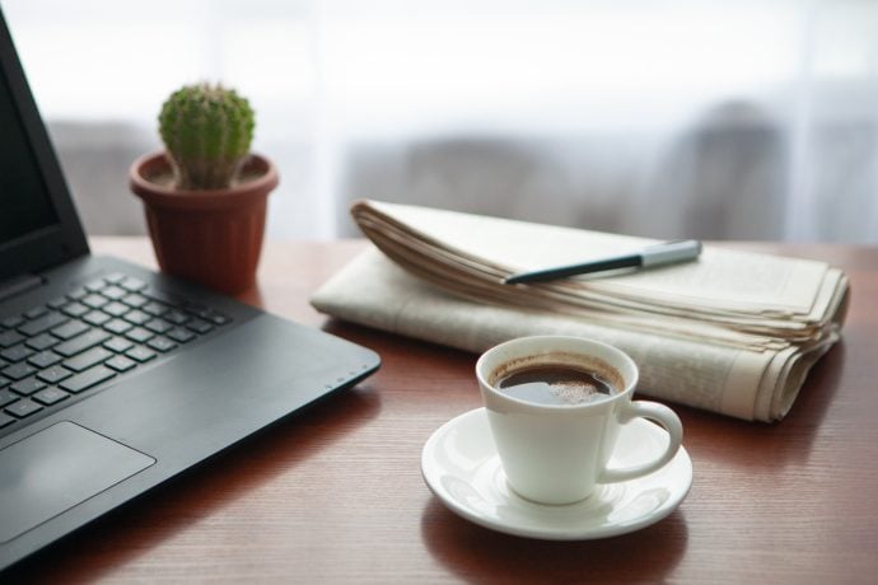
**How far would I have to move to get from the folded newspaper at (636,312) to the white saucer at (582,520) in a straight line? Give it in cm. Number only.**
20.9

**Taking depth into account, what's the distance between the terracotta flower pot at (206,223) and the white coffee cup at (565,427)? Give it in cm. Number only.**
37.3

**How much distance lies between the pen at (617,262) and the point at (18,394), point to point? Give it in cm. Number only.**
39.5

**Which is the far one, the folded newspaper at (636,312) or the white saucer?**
folded newspaper

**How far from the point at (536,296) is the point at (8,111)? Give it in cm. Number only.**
37.3

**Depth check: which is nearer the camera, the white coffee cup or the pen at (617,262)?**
white coffee cup

